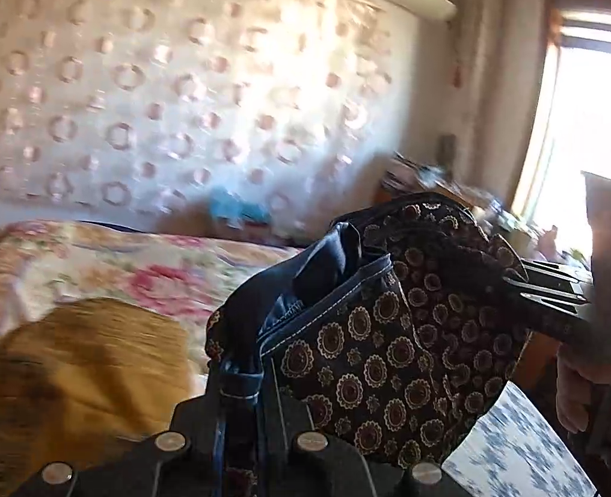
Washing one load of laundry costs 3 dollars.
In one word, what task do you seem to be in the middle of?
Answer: Folding
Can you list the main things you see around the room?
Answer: Patterned cloth, bed, mustard fabric, curtain, window, gripper
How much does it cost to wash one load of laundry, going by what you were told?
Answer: 3 dollars
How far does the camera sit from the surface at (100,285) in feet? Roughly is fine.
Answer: 3 feet
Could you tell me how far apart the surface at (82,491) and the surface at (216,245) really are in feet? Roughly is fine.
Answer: 4 feet
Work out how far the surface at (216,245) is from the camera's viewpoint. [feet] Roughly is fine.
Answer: 4 feet
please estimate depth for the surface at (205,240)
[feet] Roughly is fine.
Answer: 4 feet
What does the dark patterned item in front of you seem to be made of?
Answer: It seems to be made of fabric.
